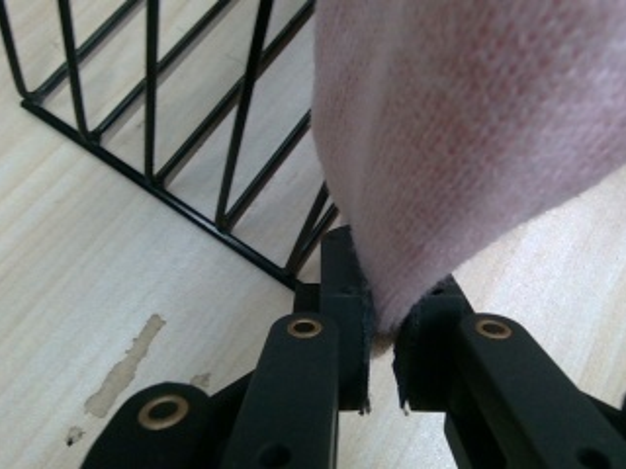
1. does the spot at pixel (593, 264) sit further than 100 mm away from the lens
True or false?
true
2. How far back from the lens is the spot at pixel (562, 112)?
roughly 59 mm
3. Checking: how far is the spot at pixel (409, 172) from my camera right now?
roughly 66 mm
